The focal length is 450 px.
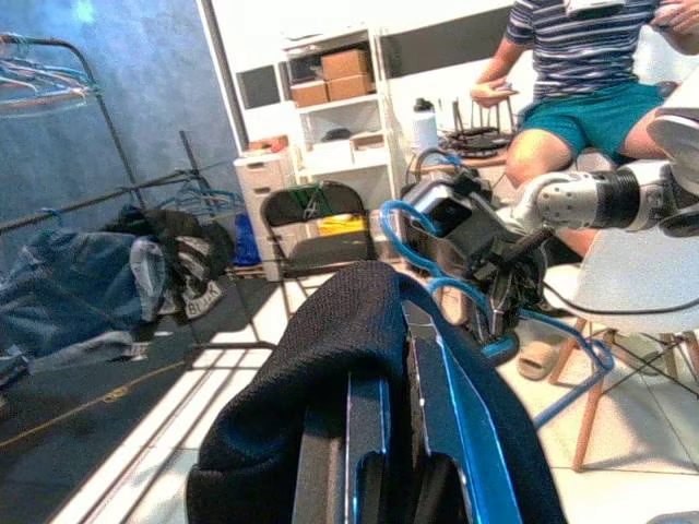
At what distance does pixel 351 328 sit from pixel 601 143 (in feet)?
4.479

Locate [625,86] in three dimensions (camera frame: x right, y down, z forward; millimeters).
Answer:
(734, -464, 1179)

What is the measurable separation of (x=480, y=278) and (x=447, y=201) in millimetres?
77

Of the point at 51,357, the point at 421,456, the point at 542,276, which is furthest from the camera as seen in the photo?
the point at 51,357

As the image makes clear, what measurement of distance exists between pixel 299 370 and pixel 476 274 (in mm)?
345

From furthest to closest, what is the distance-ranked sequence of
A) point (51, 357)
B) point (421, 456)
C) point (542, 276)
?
point (51, 357)
point (542, 276)
point (421, 456)

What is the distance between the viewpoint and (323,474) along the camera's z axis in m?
0.064

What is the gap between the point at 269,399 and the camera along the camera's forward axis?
2.96 inches

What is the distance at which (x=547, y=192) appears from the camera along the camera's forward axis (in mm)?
403

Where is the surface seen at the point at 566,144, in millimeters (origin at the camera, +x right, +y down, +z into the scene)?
(595, -319, 1221)

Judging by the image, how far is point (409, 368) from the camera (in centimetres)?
7.8

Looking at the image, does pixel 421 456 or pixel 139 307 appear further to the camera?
pixel 139 307

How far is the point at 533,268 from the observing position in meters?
0.394

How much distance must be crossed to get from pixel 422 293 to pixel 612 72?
135.5cm

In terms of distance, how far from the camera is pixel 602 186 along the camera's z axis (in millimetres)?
396

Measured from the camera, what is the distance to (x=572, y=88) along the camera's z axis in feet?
4.025

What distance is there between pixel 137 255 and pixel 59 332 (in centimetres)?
23.8

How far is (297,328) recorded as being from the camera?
0.324 feet

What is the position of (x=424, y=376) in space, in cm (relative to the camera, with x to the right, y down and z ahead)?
(1.2, 2.0, 7.4)

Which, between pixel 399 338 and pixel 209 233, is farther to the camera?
pixel 209 233

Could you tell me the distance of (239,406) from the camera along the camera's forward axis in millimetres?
76

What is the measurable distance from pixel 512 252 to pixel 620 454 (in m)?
1.060

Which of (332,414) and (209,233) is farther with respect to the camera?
(209,233)
